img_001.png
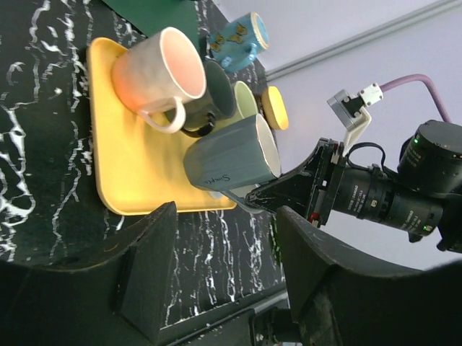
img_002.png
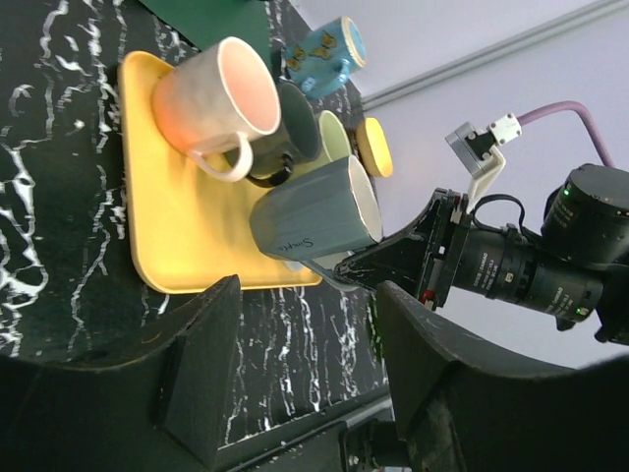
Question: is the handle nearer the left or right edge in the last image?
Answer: Left.

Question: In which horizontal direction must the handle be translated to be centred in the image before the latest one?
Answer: Right.

